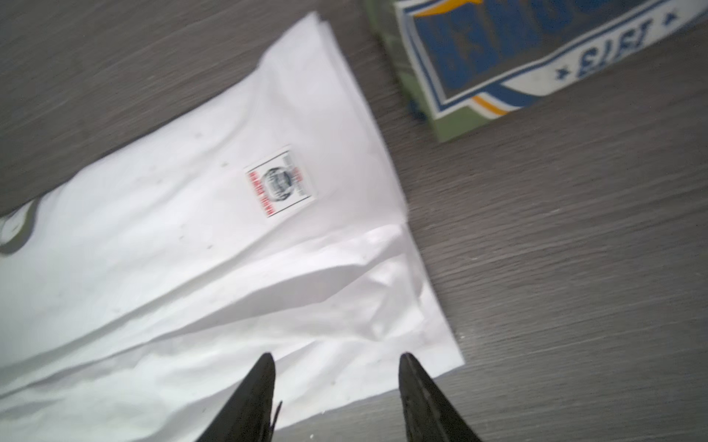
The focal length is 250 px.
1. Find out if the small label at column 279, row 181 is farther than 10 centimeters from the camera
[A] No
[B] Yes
B
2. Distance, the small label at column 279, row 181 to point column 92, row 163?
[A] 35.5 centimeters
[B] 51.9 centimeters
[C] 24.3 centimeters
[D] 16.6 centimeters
D
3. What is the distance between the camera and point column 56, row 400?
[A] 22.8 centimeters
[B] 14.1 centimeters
A
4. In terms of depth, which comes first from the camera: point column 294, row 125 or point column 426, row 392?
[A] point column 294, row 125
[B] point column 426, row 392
B
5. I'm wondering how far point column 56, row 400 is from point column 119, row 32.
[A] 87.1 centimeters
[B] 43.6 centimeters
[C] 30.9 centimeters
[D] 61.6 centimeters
C
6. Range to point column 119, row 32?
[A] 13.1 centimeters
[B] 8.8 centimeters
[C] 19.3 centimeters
C
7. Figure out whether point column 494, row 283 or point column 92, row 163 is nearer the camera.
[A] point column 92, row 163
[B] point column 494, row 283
B
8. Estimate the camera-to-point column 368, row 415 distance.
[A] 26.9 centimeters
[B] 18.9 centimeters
B
